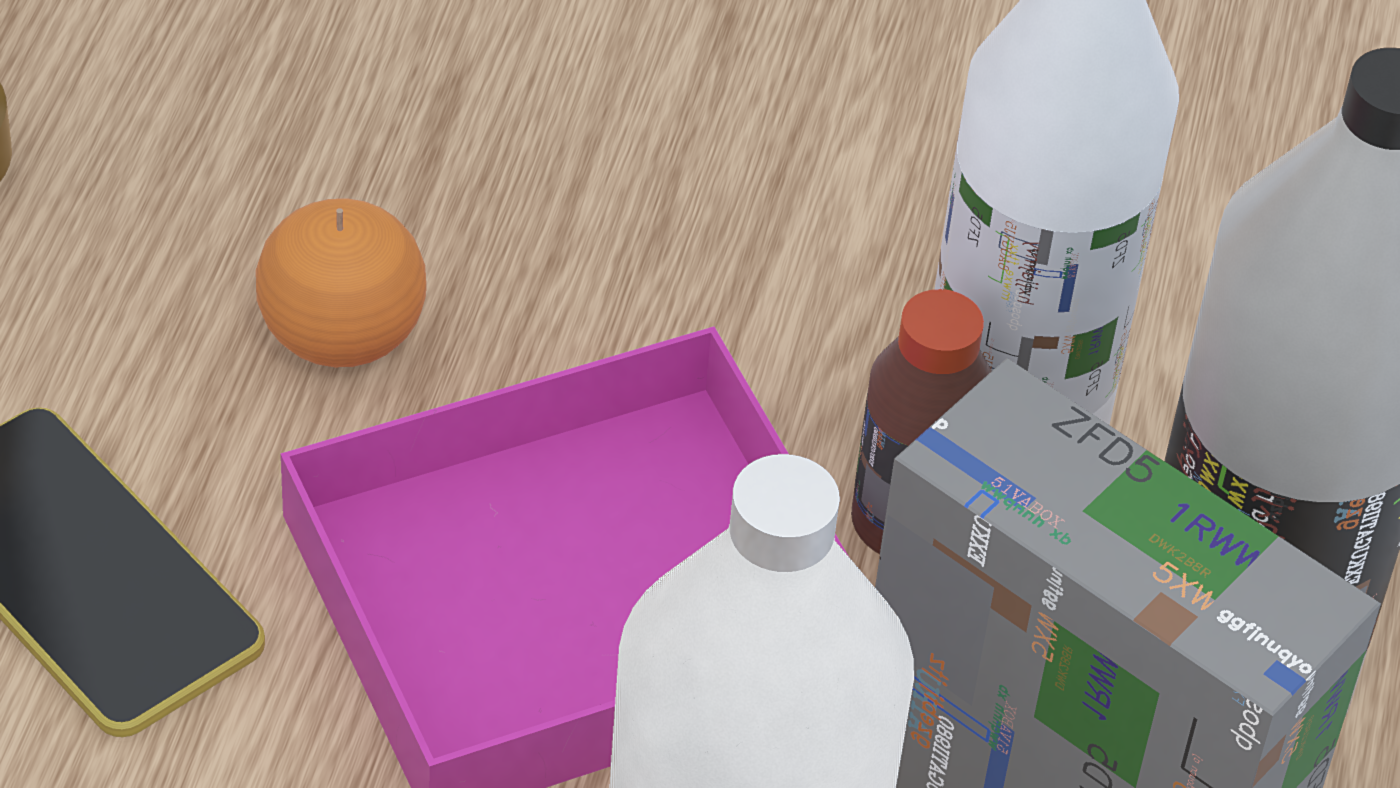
(1) Which has more distance from the camera: the point at [707, 541] or the point at [1034, 678]?
Solution: The point at [707, 541]
(2) Distance from the tray at [519, 550] to the phone at [107, 584]?
Solution: About 0.16 m
(3) I want to know how far the tray at [519, 550] is from the camera.
Solution: About 1.45 m
(4) Work out how far the phone at [107, 584] is from the camera's viewpoint.
Solution: About 1.42 m
(5) Could you tell me how far apart the point at [387, 270] and the point at [1179, 111] really are?
Solution: About 0.37 m
(6) What's the distance from my viewpoint to the point at [706, 390]?
Solution: About 1.50 m
